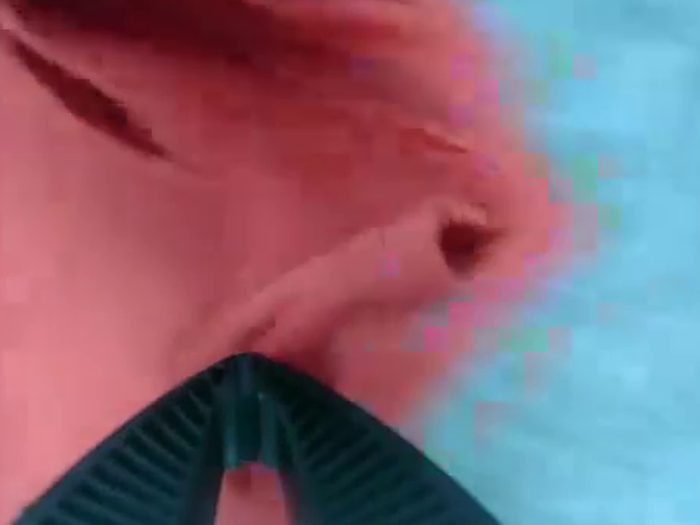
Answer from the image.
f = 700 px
| camera-to-red shirt at (x=37, y=267) distance | 0.149 meters |
| distance from the red shirt at (x=37, y=267) to pixel (x=240, y=363) | 0.055 meters |
| viewer distance to pixel (x=510, y=403) | 0.168 meters |
| pixel (x=657, y=229) distance to camera | 0.160 meters |
| pixel (x=59, y=36) distance to camera | 0.142 meters |
| nearer to lens (pixel (x=96, y=330) / pixel (x=240, y=363)) | pixel (x=240, y=363) |
| pixel (x=327, y=185) distance from lens | 0.147 meters |
| estimated depth of pixel (x=454, y=17) | 0.148 meters |
